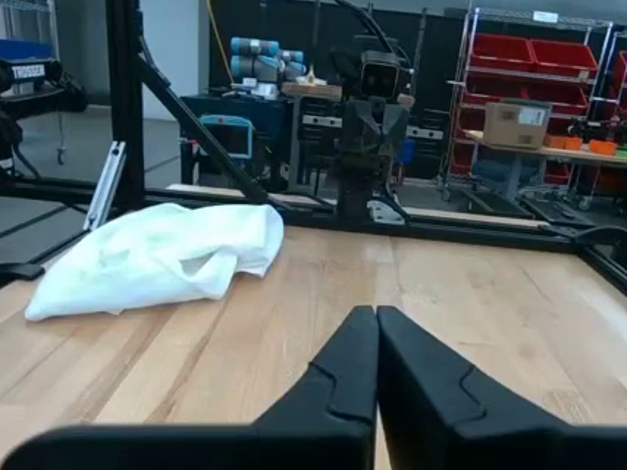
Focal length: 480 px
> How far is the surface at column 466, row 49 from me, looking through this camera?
Relative to the camera, the surface at column 466, row 49 sits at a depth of 3.677 m.
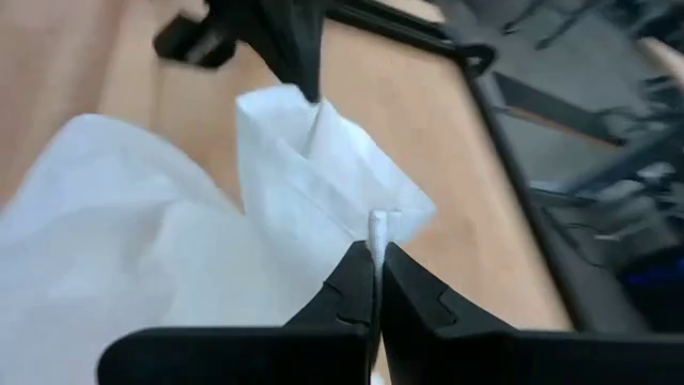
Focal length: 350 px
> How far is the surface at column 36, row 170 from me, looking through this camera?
Relative to the camera, the surface at column 36, row 170 sits at a depth of 0.265 m.
